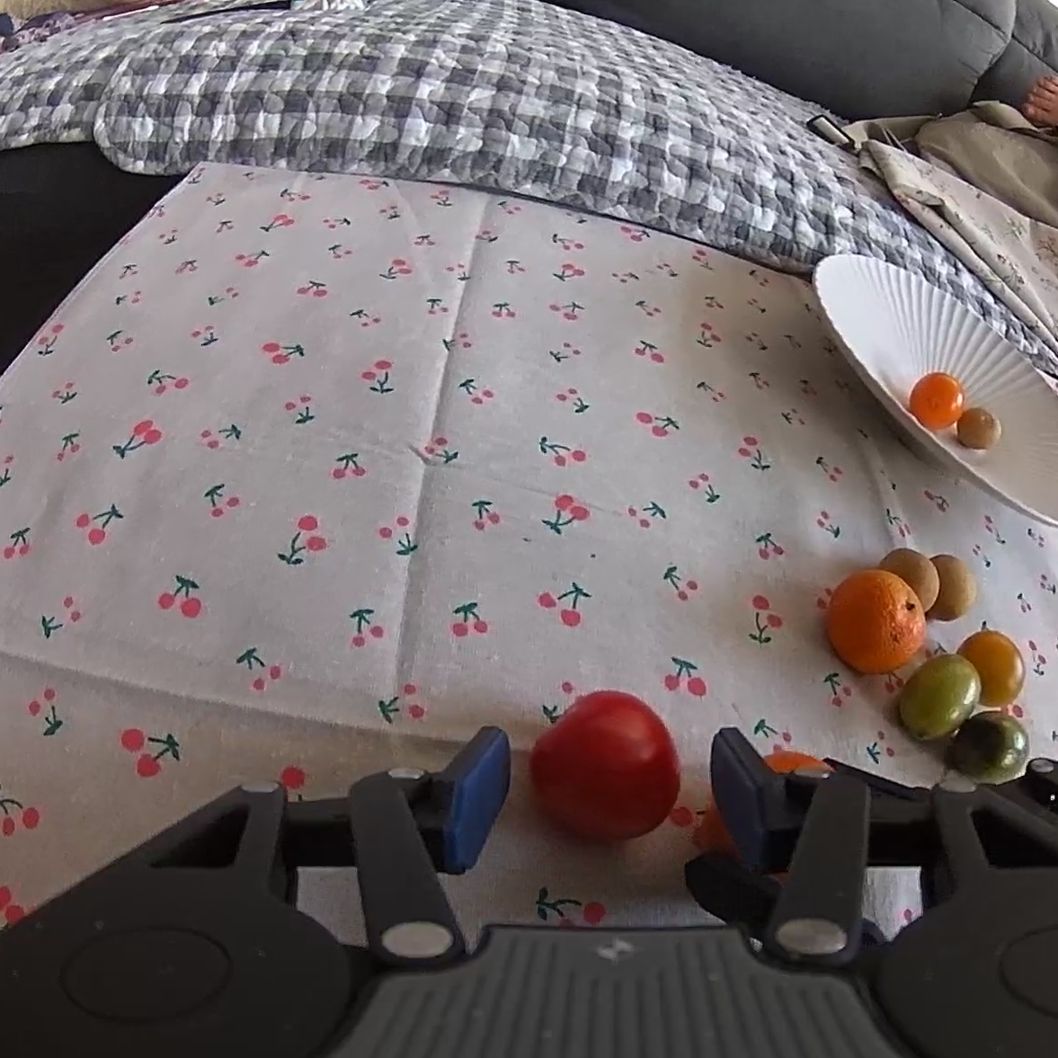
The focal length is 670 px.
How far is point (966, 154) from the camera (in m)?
0.597
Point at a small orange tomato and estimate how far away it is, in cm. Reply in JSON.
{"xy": [938, 401], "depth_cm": 32.5}
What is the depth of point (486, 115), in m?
0.322
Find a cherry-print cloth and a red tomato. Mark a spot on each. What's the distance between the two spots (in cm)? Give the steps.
Cherry-print cloth: pixel (350, 474), depth ≈ 20.9 cm
Red tomato: pixel (604, 766), depth ≈ 15.3 cm
Difference in the image plane ≈ 11.7 cm
Depth difference = 20.9 − 15.3 = 5.6 cm
Distance = √(difference in the image plane² + depth difference²) = √(11.7² + 5.6²) = 13.0 cm
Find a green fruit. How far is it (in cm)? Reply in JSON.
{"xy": [938, 697], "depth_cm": 21.3}
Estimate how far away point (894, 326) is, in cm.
37.0
